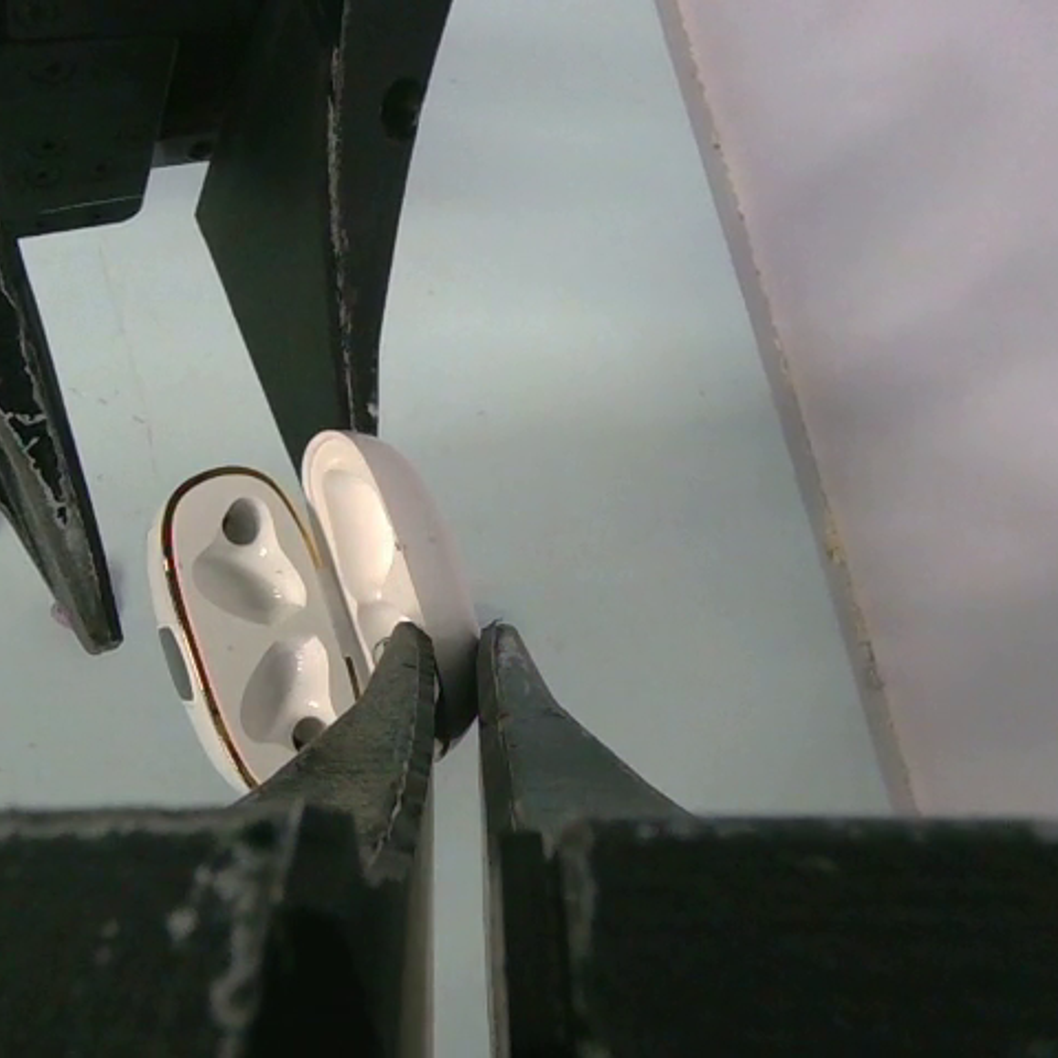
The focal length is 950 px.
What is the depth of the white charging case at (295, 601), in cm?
14.4
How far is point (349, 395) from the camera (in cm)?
16.3
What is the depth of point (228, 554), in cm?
14.7
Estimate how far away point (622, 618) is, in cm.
54.5
